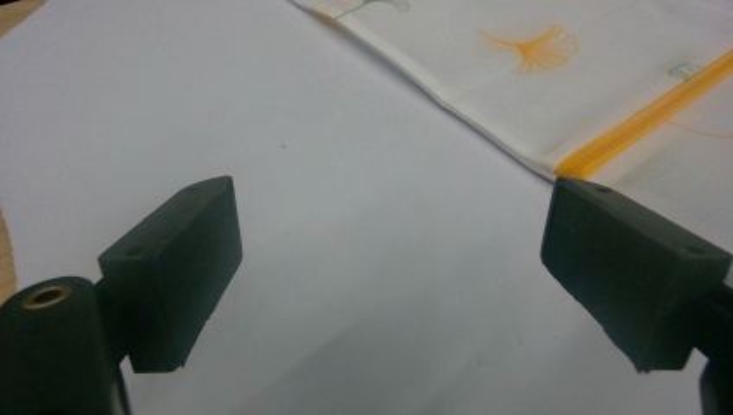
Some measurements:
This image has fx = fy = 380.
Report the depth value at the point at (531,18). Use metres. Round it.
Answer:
0.26
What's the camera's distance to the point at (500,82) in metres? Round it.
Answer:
0.22
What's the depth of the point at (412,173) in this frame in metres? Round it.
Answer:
0.18
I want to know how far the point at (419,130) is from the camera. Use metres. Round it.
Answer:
0.20
